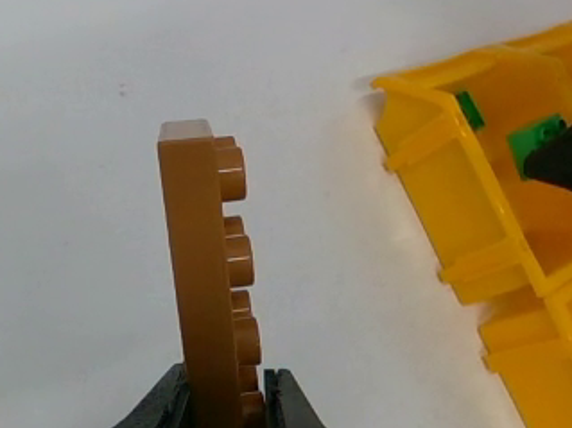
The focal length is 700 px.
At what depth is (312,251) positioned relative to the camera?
45.8 centimetres

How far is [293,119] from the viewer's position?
0.489m

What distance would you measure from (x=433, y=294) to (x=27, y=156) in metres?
0.283

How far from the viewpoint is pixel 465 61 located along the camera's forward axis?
1.759ft

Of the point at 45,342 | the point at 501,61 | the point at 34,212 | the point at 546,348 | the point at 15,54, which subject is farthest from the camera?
the point at 501,61

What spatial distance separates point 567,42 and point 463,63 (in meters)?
0.124

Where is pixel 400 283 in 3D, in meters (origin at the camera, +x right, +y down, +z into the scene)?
(0.079, 0.049, 0.484)

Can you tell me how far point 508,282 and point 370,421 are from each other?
129mm

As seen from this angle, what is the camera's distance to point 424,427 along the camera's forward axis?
0.452m

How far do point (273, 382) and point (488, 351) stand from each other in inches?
15.85

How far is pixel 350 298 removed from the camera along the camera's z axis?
1.509 ft

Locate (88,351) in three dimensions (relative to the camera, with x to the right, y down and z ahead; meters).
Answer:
(-0.105, 0.074, 0.366)

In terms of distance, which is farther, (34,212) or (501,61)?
(501,61)

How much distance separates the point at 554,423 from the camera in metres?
0.469

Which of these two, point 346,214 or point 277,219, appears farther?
point 346,214

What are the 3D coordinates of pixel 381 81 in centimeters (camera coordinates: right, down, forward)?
(6.4, -8.9, 49.5)

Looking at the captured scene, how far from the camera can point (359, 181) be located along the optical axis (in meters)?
0.499

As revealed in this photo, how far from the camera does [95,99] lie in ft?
1.382

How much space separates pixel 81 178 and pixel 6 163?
41 mm

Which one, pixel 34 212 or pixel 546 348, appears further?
pixel 546 348

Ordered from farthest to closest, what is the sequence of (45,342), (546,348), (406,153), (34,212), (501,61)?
(501,61)
(406,153)
(546,348)
(34,212)
(45,342)

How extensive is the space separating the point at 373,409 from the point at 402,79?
22.2cm

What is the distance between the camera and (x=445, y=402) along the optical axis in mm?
468
